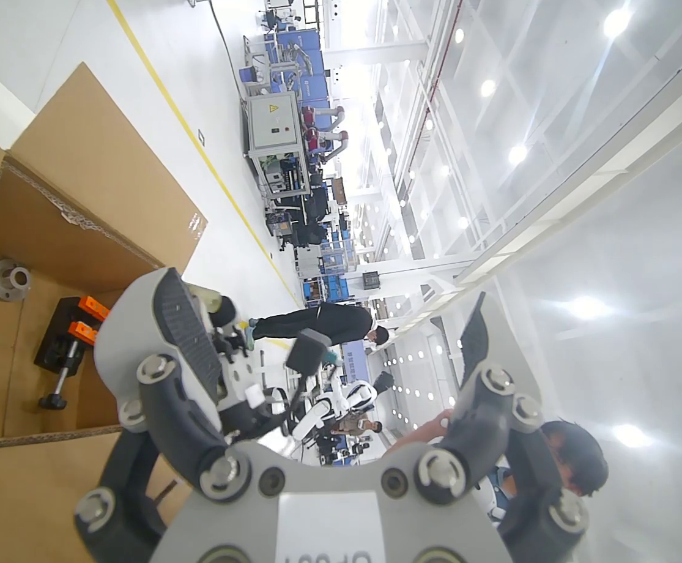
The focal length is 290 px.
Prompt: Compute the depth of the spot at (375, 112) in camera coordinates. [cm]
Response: 693.1 cm.

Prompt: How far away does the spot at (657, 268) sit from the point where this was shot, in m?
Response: 2.424 m.

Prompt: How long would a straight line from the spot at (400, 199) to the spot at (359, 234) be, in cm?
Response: 136.3 cm.

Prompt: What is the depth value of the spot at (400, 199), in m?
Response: 7.282 m.

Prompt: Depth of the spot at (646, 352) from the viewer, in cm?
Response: 260.4 cm.

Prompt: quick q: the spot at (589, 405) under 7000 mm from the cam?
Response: Yes.

